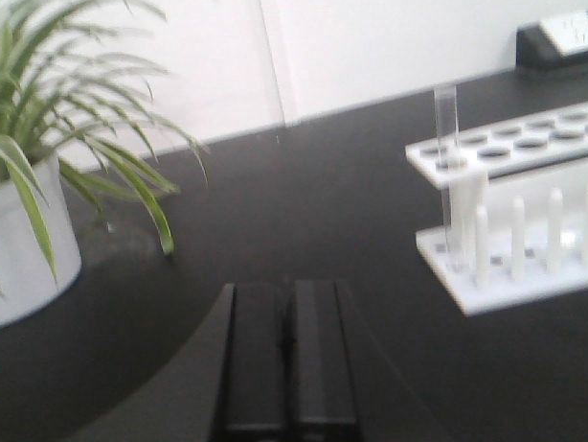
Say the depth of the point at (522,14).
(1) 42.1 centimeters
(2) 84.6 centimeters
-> (2) 84.6 centimeters
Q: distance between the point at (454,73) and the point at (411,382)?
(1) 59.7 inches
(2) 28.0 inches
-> (2) 28.0 inches
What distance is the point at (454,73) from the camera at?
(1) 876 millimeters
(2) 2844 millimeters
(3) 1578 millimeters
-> (1) 876 millimeters
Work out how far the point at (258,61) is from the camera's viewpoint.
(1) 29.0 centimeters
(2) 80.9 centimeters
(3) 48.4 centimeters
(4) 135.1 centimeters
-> (2) 80.9 centimeters
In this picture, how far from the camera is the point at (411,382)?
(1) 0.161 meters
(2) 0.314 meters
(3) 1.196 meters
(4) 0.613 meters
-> (2) 0.314 meters
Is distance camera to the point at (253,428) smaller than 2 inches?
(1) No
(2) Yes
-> (1) No
